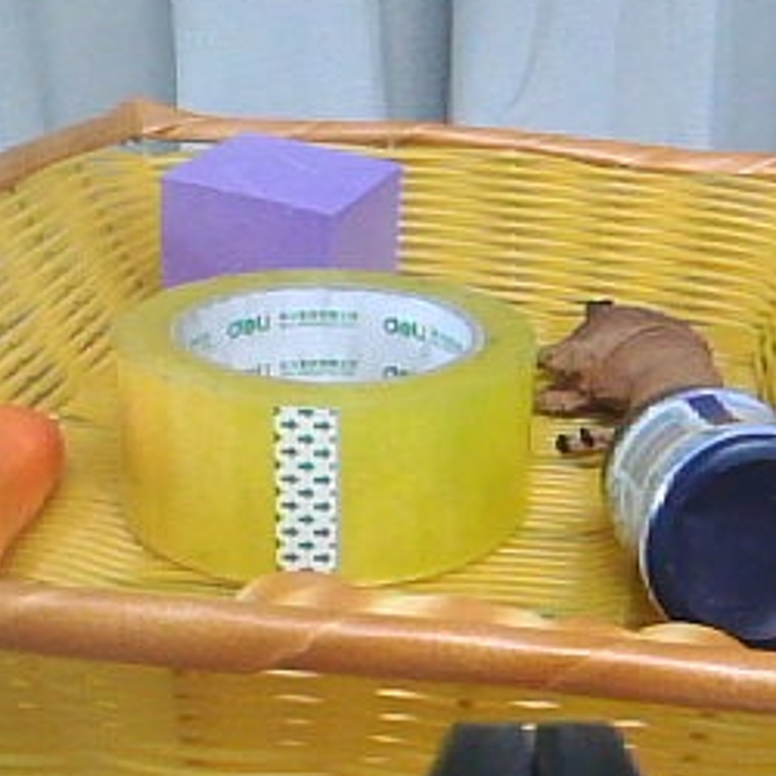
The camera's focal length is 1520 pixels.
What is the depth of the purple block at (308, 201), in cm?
50.2
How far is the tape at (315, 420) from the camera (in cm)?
37.7
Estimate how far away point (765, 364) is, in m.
0.52
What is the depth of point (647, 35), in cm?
71.5
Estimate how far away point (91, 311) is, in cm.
49.9
